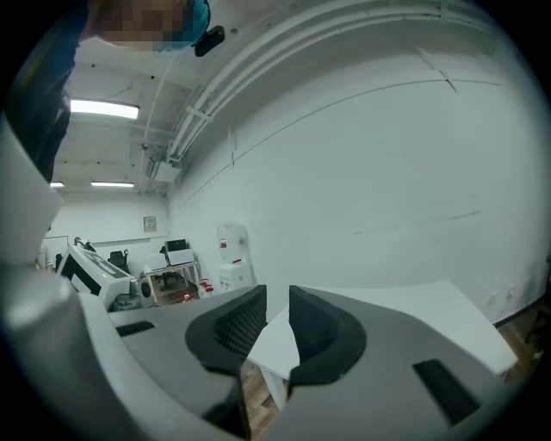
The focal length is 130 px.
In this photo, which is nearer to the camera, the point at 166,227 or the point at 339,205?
the point at 339,205

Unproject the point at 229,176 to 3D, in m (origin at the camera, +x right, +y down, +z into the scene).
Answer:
(-0.637, -0.605, 1.645)

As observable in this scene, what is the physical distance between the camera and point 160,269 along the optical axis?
5.864ft

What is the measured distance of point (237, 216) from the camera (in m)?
1.572

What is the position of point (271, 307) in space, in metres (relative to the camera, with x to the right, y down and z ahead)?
(-0.058, 0.986, 1.314)

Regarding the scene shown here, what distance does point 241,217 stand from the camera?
1.519 metres

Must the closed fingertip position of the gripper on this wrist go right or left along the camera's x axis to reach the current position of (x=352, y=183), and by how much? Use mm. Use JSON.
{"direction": "right", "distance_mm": 542}

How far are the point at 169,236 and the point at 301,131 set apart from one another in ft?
17.874

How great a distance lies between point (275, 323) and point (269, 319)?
3.691ft

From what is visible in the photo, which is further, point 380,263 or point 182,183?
point 182,183

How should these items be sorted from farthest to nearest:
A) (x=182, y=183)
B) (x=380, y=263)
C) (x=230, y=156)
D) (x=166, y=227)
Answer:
(x=166, y=227) → (x=182, y=183) → (x=230, y=156) → (x=380, y=263)

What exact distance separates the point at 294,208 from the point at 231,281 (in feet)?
3.165

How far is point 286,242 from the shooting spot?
46.11 inches

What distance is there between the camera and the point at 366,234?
30.87 inches

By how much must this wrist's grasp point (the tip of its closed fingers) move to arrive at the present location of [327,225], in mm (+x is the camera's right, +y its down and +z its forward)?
(393, -21, 841)

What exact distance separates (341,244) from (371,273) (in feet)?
1.000

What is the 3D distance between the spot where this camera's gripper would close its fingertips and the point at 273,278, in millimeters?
1293

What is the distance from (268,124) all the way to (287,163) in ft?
1.905

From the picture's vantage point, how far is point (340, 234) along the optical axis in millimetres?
892

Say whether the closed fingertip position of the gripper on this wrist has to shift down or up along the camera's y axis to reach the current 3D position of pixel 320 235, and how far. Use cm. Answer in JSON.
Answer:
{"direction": "down", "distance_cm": 6.1}

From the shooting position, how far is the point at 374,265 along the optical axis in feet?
2.447

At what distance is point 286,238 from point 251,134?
4.200 ft

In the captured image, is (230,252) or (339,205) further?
(230,252)

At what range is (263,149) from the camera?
1282 mm

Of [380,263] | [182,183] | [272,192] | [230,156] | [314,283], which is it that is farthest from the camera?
[182,183]

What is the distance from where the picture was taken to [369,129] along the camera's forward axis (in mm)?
704

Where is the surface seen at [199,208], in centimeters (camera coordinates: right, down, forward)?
(-147.7, -24.8, 226.4)
